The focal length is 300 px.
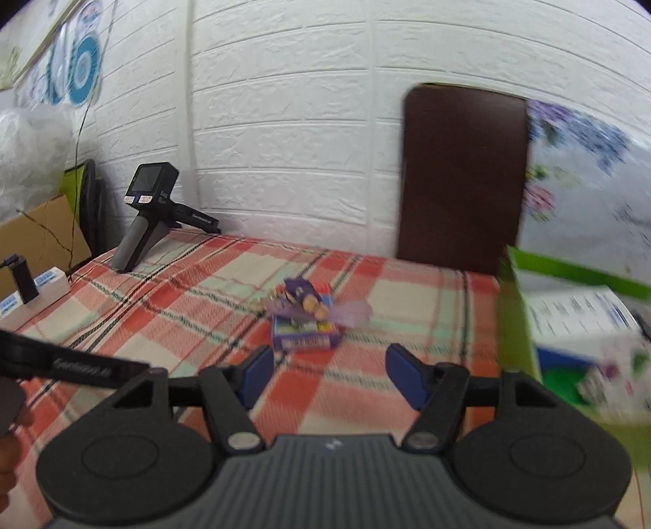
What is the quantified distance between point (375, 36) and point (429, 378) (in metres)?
0.424

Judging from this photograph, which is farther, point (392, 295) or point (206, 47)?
point (206, 47)

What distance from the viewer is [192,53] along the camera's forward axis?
387mm

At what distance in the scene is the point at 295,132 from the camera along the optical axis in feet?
1.357

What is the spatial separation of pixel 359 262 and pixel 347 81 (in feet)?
0.846

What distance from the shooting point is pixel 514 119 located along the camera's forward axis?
0.292m

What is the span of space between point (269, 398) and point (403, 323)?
150 millimetres

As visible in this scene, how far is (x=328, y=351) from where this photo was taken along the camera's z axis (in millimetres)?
261

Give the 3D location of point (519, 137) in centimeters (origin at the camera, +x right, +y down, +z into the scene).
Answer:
(23.4, -18.0, 29.9)

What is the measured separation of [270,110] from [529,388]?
1.549 feet

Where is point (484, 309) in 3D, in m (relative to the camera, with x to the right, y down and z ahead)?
(0.170, 0.032, 0.312)

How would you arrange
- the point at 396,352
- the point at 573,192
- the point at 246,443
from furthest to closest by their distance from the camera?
the point at 573,192 → the point at 396,352 → the point at 246,443

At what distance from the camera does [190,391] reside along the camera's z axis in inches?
3.16

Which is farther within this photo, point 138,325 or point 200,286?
point 200,286

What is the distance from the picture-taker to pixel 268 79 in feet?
1.260

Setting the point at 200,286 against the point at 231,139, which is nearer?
the point at 200,286

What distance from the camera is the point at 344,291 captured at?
1.143ft

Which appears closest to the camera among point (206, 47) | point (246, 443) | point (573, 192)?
point (246, 443)

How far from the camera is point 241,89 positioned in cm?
40.1

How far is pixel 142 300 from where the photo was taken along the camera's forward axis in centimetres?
31.0

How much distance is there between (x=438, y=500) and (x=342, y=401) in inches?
7.16

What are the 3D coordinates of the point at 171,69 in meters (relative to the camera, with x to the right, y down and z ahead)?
(-0.306, -0.400, 0.410)

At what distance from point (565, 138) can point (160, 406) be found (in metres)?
0.453
